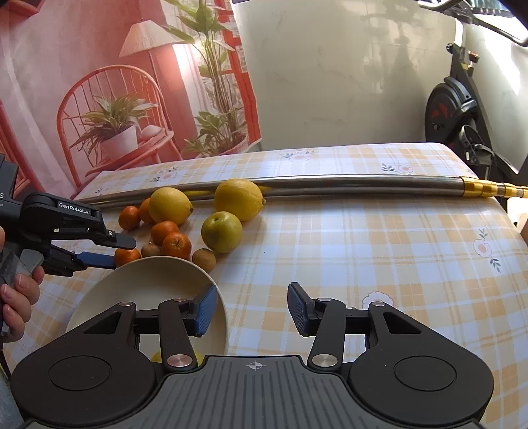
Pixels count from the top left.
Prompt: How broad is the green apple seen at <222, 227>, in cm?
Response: I'd estimate 4.5 centimeters.

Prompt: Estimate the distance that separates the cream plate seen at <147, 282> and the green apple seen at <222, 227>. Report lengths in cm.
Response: About 10.9 centimeters, straight-line.

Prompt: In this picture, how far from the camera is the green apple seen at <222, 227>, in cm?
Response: The camera is 26.3 centimeters from the green apple seen at <222, 227>.

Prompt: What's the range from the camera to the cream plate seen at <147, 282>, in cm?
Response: Depth: 26.2 centimeters.

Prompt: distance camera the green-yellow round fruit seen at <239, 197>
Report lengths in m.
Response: 0.291 meters or so.

